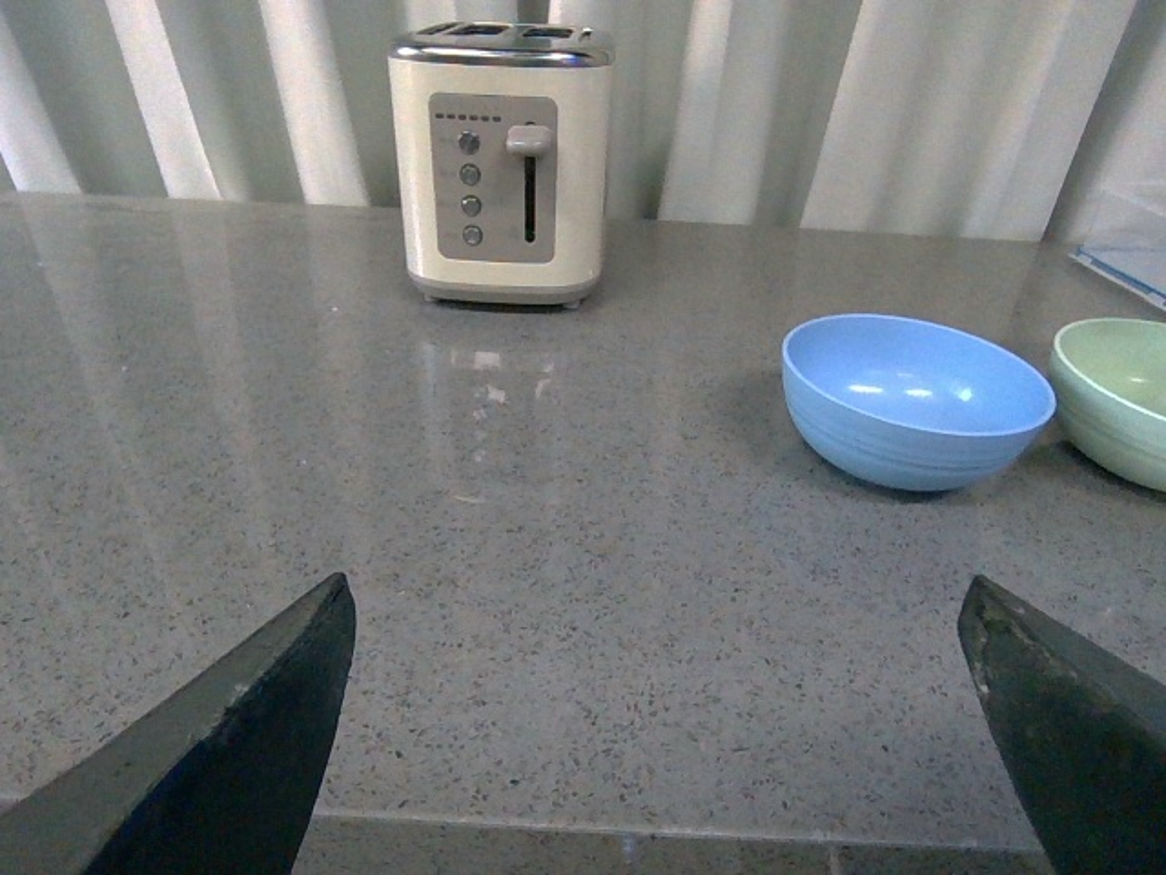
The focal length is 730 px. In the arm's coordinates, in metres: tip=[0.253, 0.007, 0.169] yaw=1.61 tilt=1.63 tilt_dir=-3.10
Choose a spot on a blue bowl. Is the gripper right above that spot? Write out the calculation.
Blue bowl: pixel (917, 405)
Going straight down, the gripper lands: below the picture
Gap right in the picture ≈ 0.190 m
Gap up in the picture ≈ 0.311 m
Picture right, in the arm's axes = (cos(yaw), sin(yaw)) = (cos(1.61), sin(1.61)) = (-0.039, 0.999)
Picture up, in the arm's axes = (-sin(yaw), cos(yaw)) = (-0.999, -0.039)
Move = gap right × picture right + gap up × picture up = 0.190 × (-0.039, 0.999) + 0.311 × (-0.999, -0.039) = (-0.318, 0.178) m
Target = tip + move = (0.253, 0.007) + (-0.318, 0.178) = (-0.065, 0.185) m
Distance to move = √((-0.318)² + 0.178²) = 0.364 m
Lined up (within 0.02 m)? 0.364 ≥ 0.02, so no
